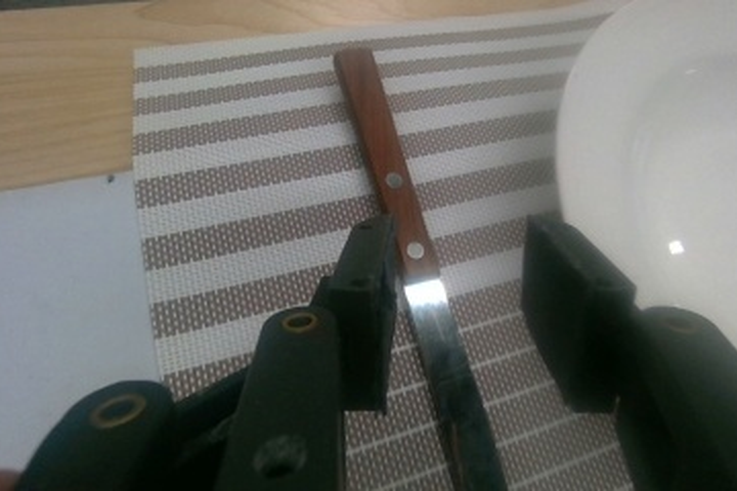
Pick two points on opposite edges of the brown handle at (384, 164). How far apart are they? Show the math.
Physical span ≈ 1.3 cm
Edges: (370, 169), (404, 159)
Apparent span = √((404 - 370)² + (169 - 159)²) = 35 px
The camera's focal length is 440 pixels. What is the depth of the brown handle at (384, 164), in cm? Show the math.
Distance from the camera = focal length × physical span / apparent span = 440 × 1.3 / 35 = 16.3 cm
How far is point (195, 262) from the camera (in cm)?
14.7
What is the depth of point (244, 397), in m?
0.058
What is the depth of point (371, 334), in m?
0.080
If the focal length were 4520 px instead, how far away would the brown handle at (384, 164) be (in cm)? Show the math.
Distance from the camera = focal length × physical span / apparent span = 4520 × 1.3 / 35 = 167.9 cm
